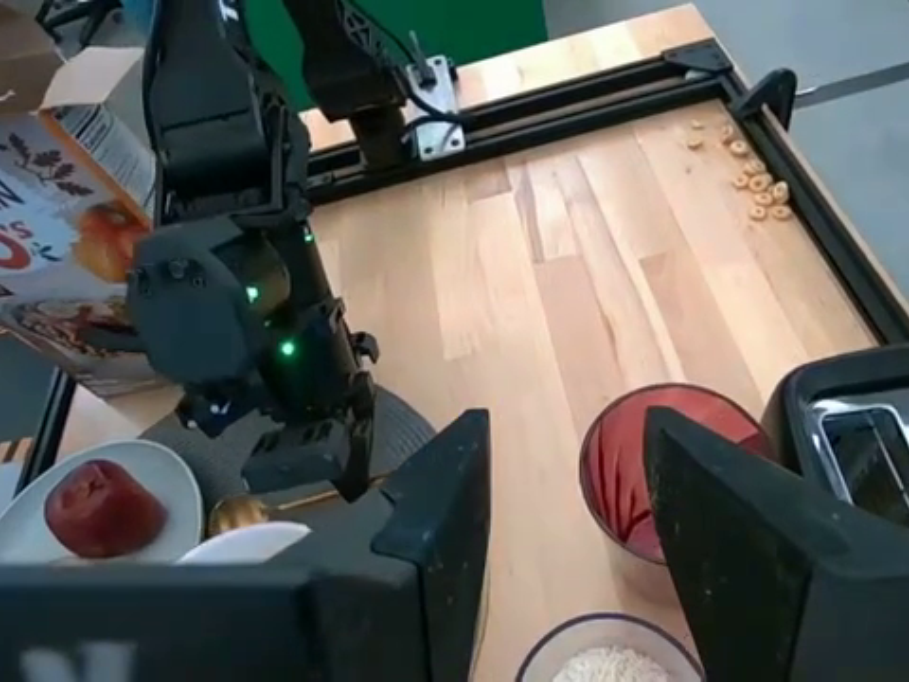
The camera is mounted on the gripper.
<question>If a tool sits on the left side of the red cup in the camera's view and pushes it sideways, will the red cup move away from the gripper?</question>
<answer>yes</answer>
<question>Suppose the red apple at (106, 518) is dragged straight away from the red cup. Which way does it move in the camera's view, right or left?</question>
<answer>left</answer>
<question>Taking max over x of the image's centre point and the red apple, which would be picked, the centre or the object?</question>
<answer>the centre</answer>
